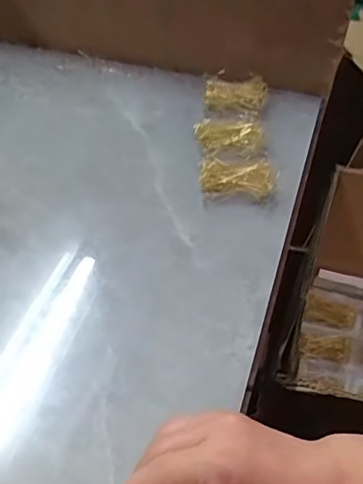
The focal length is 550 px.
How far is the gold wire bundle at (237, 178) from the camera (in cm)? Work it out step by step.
Edges: (199, 176), (275, 180)
Actual size ≈ 7.3 cm
Size in pixels = sqrt((275 - 199)^2 + (180 - 176)^2) = 76 px
Distance from the camera = focal length * actual size / size in pixels = 550 * 7.3 / 76 = 52.8 cm
